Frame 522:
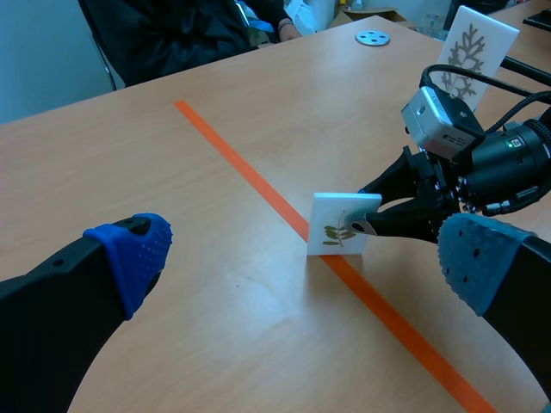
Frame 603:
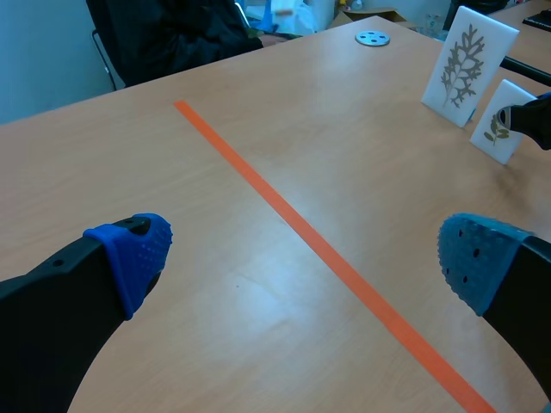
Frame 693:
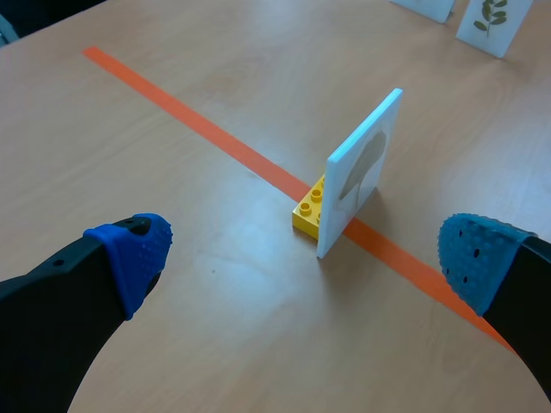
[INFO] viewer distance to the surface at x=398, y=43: 38.6cm.
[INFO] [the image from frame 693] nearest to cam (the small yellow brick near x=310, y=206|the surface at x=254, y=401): The surface at x=254, y=401.
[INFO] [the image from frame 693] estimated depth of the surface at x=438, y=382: 20.8cm.
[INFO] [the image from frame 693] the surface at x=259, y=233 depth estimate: 26.7cm.
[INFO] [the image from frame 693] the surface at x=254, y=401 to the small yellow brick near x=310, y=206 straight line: 13.5cm.
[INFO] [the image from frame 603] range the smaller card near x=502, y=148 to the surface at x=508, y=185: 5.7cm.
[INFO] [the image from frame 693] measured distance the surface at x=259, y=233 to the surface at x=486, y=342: 17.2cm.
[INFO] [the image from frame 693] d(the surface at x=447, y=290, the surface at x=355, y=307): 6.6cm.
